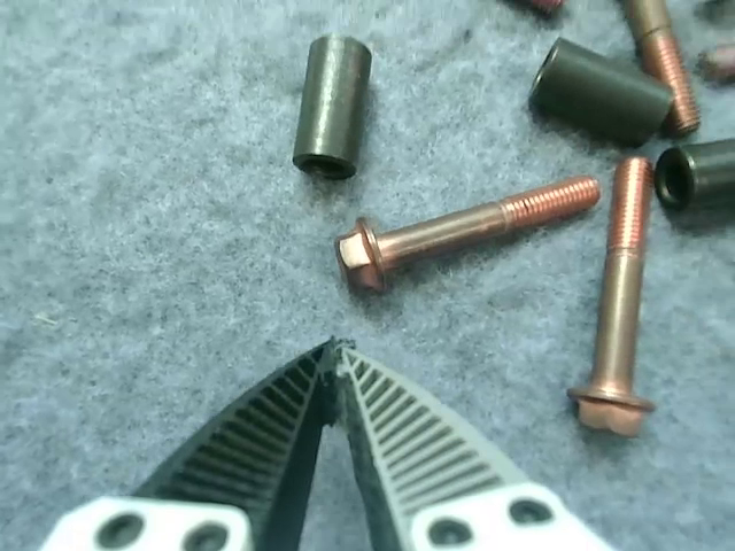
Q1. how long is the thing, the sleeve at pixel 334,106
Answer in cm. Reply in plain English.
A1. The physical length of the sleeve at pixel 334,106 comes to roughly 3.7 cm.

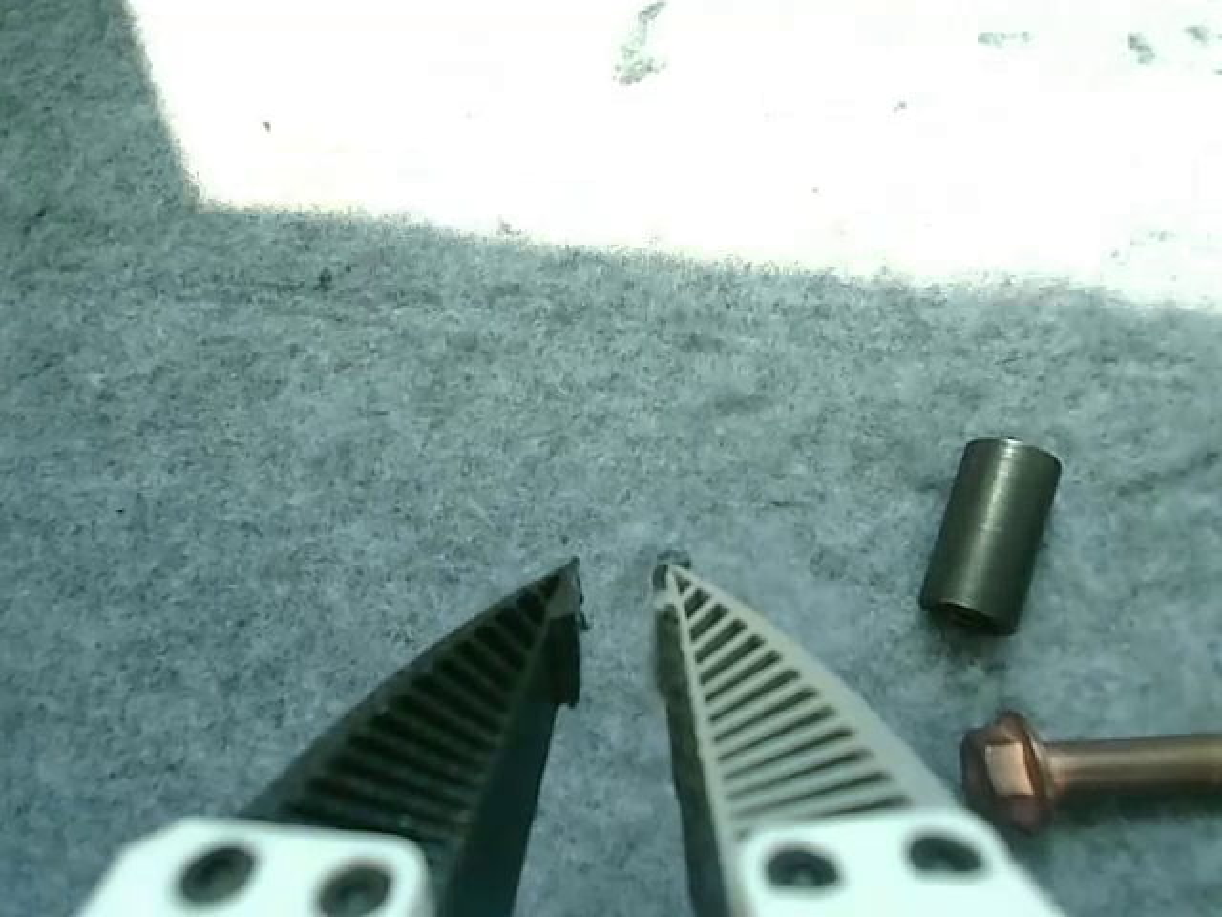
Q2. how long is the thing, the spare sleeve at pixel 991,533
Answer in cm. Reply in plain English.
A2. The physical length of the spare sleeve at pixel 991,533 comes to roughly 3.7 cm.

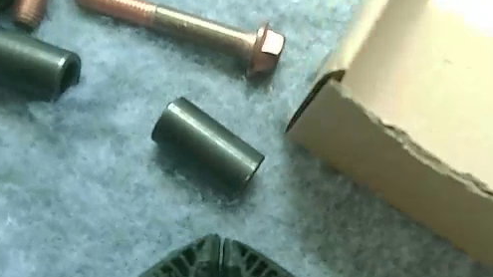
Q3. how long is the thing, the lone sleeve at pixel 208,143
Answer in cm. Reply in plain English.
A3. The physical length of the lone sleeve at pixel 208,143 comes to roughly 3.5 cm.

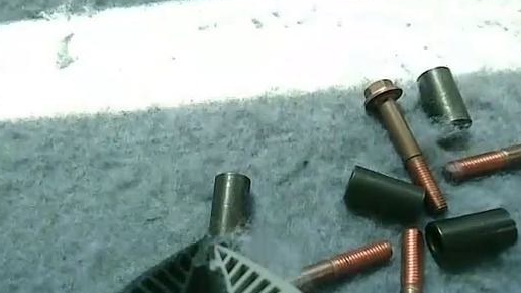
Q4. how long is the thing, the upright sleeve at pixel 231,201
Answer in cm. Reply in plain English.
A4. The physical length of the upright sleeve at pixel 231,201 comes to roughly 3.0 cm.

